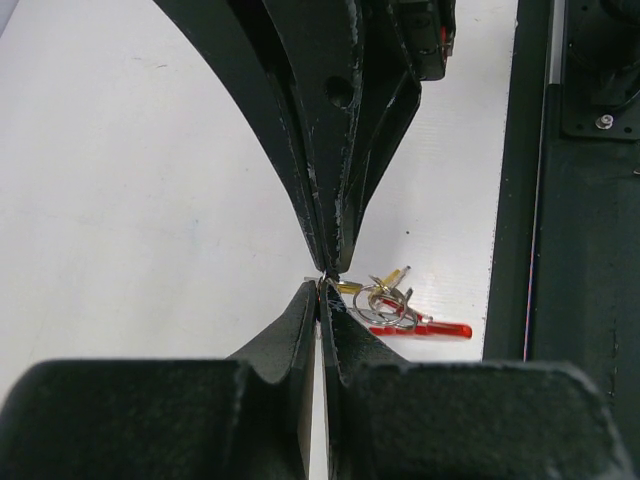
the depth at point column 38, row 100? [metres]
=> The z-distance from the camera to point column 38, row 100 is 0.515 m.
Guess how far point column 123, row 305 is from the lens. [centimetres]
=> The distance between the lens and point column 123, row 305 is 40.8 cm.
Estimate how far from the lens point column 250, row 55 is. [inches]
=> The z-distance from the camera to point column 250, row 55 is 4.1 in.
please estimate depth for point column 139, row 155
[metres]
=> From the viewpoint of this photo, point column 139, row 155 is 0.461 m away.
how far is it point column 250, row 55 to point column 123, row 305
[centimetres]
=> A string stretched from point column 250, row 55 to point column 123, row 305 would measure 37.5 cm.
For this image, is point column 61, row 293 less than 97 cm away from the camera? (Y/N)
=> Y
